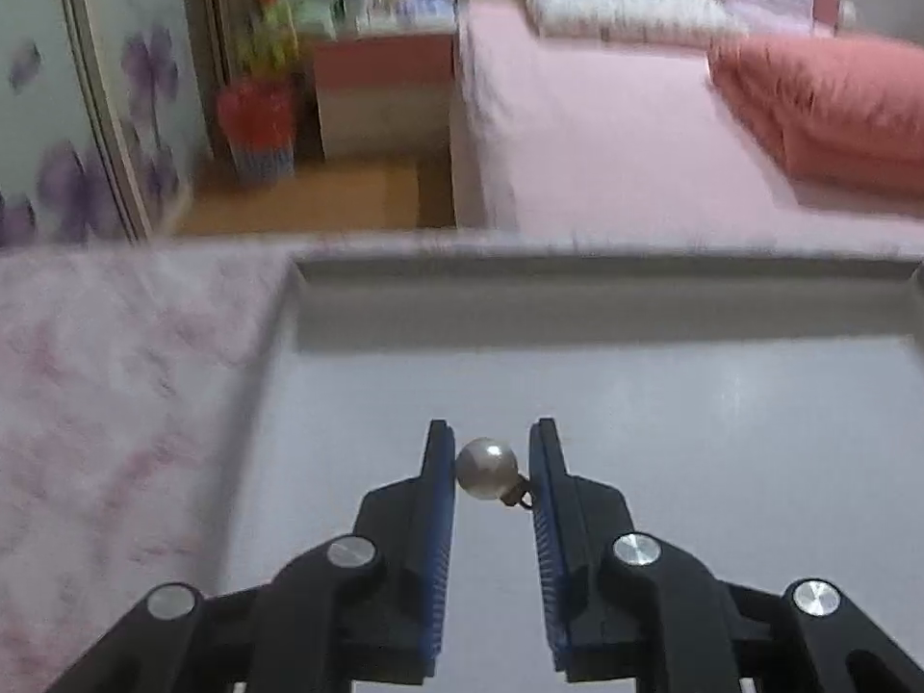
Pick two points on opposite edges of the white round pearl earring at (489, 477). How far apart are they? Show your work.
Real size ≈ 1.4 cm
Edge pixels: (486, 500), (496, 440)
Size in pixels = √((496 - 486)² + (500 - 440)²) = 61 px
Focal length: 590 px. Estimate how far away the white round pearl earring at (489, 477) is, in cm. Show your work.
Depth = focal length · real size / size in pixels = 590 · 1.4 / 61 = 13.5 cm
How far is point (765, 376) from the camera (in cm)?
24.3
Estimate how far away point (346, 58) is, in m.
1.67
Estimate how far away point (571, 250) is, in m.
0.25
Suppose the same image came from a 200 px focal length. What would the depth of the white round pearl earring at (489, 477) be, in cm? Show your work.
Depth = focal length · real size / size in pixels = 200 · 1.4 / 61 = 4.6 cm
